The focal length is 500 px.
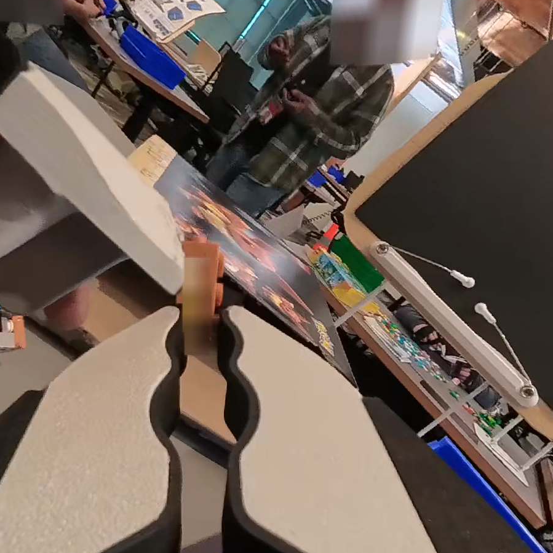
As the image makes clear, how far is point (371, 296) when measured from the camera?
57.4cm

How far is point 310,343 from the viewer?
1.352 ft

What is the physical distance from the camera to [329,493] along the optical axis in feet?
0.24

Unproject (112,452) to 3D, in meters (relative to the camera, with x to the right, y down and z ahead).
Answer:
(-0.027, 0.029, 0.076)

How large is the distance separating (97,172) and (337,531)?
8.6cm

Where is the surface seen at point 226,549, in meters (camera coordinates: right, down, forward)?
(-0.008, 0.043, 0.072)

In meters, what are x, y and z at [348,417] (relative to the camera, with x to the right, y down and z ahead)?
(0.013, 0.026, 0.091)

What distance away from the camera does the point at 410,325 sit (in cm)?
239.2

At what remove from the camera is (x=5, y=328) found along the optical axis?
0.782 ft

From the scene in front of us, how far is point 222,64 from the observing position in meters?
4.12

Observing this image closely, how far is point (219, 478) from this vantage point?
319 millimetres

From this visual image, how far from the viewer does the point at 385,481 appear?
78 millimetres

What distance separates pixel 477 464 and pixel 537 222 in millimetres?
1244

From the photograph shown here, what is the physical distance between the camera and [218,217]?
1.641 ft
